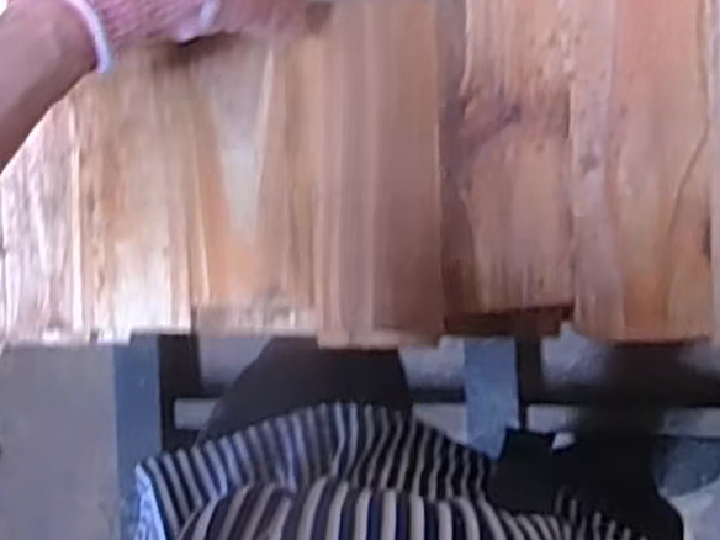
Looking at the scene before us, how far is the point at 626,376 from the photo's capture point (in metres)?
1.314

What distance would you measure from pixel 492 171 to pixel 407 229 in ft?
0.186

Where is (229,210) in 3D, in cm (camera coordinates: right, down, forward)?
(-7.4, -3.4, 53.8)

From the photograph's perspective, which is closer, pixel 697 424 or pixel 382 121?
pixel 382 121

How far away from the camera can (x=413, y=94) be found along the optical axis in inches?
20.72

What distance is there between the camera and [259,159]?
53.3 centimetres

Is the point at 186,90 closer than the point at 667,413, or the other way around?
the point at 186,90

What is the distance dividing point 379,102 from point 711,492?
40.56 inches

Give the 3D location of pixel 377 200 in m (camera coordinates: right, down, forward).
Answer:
(0.010, -0.039, 0.533)

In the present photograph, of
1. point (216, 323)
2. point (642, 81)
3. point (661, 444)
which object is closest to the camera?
point (642, 81)

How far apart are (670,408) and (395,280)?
876 mm

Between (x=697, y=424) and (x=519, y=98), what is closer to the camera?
(x=519, y=98)

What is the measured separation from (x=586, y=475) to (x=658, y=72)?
916 mm

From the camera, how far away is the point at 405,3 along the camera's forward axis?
520 millimetres

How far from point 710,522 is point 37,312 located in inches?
43.56

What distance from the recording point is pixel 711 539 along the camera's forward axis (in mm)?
1391

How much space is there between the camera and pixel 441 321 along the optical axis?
1.794 ft

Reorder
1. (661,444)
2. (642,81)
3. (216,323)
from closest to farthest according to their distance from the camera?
(642,81) → (216,323) → (661,444)

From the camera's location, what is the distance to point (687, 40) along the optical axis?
0.518 m

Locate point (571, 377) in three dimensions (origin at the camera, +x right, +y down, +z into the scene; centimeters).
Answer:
(28.5, 14.4, 134.9)

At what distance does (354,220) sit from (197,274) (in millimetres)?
95

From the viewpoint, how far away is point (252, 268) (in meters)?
0.543

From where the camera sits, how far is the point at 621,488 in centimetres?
132.1
